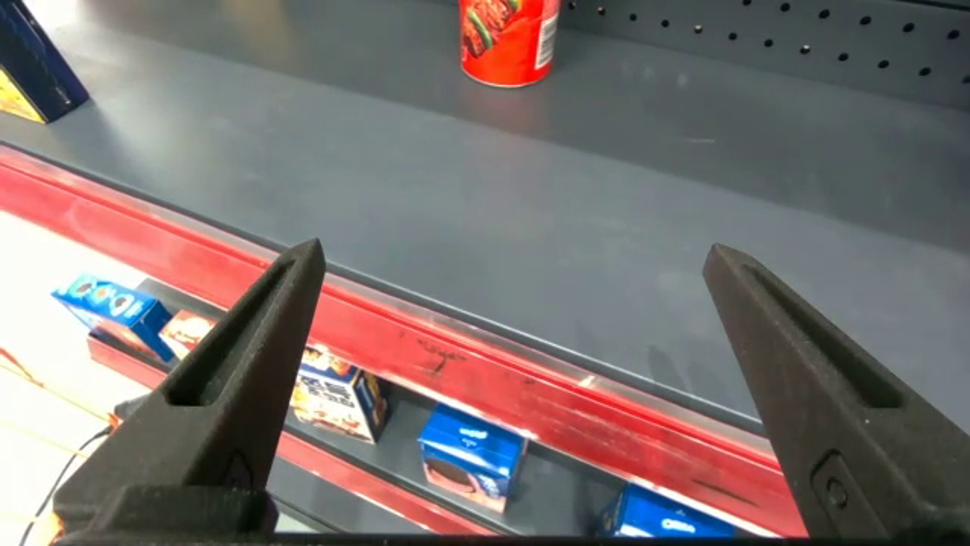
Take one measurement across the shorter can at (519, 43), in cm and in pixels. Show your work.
Real size ≈ 6.3 cm
Edge pixels: (461, 43), (553, 43)
Size in the image = 553 − 461 = 92 px
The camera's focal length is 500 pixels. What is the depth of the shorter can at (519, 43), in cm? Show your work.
Distance = focal length × real size / size in the image = 500 × 6.3 / 92 = 34.2 cm
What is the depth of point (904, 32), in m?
0.33
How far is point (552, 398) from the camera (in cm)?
23.0
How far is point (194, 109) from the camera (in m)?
0.32
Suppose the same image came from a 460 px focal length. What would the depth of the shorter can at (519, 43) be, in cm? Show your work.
Distance = focal length × real size / size in the image = 460 × 6.3 / 92 = 31.5 cm
